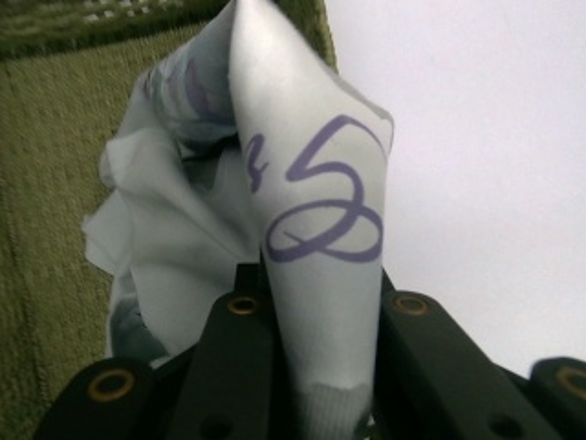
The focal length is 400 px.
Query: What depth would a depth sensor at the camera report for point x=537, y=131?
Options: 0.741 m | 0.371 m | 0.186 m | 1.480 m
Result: 0.371 m
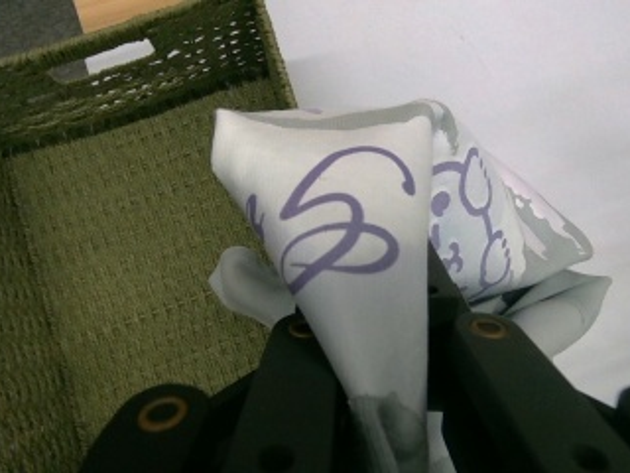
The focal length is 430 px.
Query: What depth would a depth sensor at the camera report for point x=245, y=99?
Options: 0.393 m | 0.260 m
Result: 0.393 m
